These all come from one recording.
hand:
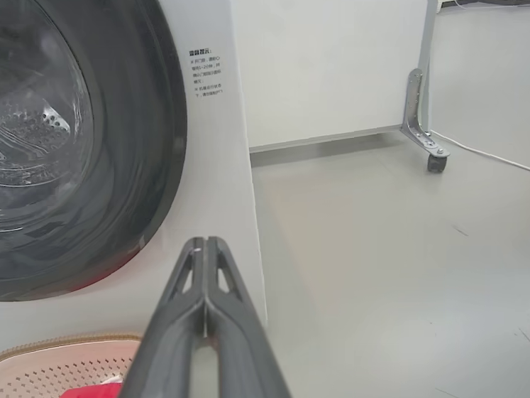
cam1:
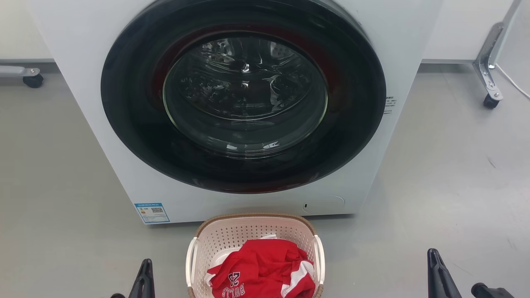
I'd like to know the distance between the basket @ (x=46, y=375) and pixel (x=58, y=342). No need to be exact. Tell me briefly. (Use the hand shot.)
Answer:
Estimated: 62mm.
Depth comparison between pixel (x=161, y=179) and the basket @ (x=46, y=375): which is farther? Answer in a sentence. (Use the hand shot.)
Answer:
The basket @ (x=46, y=375) is deeper.
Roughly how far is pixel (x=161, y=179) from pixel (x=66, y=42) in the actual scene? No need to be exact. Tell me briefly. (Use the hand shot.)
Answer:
About 152mm, straight-line.
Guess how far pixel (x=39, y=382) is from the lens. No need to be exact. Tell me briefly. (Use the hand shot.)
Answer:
Somewhere near 447mm.
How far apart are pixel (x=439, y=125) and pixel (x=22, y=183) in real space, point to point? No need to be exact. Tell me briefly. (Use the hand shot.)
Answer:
Close to 1161mm.
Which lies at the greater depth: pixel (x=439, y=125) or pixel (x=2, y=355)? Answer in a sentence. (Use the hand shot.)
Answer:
Pixel (x=439, y=125), it's more distant.
